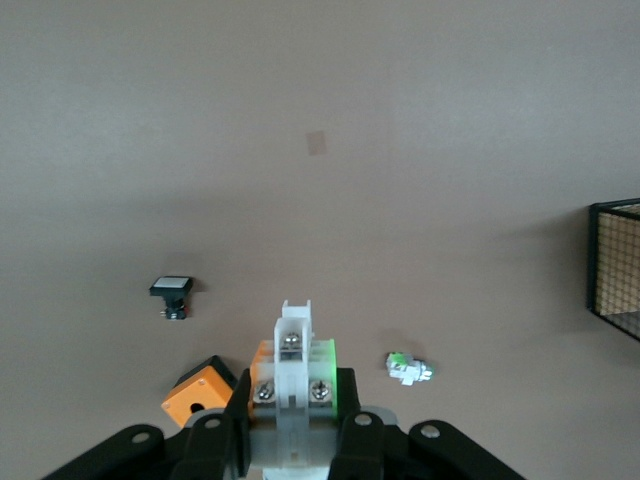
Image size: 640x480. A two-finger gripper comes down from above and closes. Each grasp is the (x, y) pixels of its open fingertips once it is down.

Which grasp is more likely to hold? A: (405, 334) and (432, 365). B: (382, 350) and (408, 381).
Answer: B

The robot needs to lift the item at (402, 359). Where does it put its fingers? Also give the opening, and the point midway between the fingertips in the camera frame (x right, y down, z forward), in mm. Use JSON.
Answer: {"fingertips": [[401, 386], [416, 345]], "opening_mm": 70, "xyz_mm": [127, 180, 572]}

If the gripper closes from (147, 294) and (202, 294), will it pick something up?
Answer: Yes

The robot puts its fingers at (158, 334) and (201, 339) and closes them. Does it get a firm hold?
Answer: No

